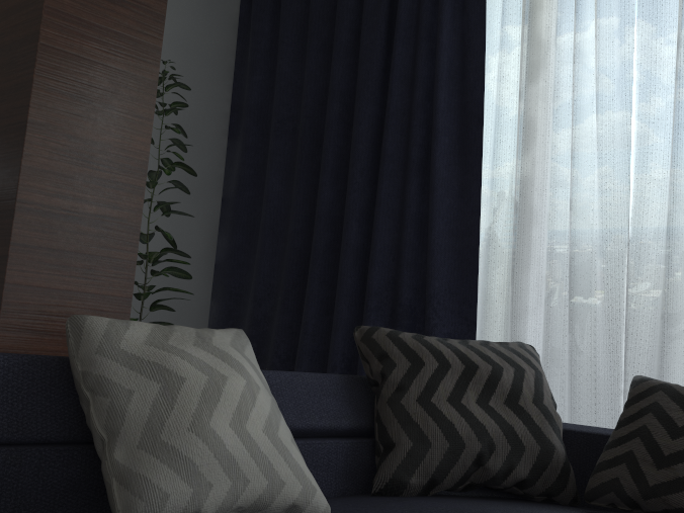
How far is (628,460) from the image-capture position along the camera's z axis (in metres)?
2.22

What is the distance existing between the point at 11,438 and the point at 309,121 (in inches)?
110

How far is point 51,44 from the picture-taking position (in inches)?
110

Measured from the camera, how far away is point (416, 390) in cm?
239

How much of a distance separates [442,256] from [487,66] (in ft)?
2.69

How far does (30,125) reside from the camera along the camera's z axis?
2.75 metres

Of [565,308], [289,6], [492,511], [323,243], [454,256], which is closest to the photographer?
[492,511]

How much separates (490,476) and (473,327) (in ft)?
4.03

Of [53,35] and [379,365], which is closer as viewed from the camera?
[379,365]

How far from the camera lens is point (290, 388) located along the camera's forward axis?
228 centimetres

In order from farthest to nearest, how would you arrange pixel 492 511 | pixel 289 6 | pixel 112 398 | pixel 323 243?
1. pixel 289 6
2. pixel 323 243
3. pixel 492 511
4. pixel 112 398

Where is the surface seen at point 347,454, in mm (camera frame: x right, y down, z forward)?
(14, 506, 2316)

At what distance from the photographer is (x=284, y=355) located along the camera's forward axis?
4178 millimetres

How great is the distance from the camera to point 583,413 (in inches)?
126

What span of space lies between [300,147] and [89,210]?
153 cm

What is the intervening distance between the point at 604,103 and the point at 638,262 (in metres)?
0.61

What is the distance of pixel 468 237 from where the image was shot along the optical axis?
357cm

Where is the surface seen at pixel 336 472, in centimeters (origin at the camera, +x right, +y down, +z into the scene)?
(-1, 54, 228)

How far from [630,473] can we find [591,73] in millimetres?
1720

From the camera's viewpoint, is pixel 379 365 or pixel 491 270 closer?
pixel 379 365

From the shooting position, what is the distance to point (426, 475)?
7.45ft

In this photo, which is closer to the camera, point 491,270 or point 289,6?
point 491,270

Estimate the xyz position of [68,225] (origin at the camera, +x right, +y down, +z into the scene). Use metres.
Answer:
(-0.87, -0.10, 2.85)
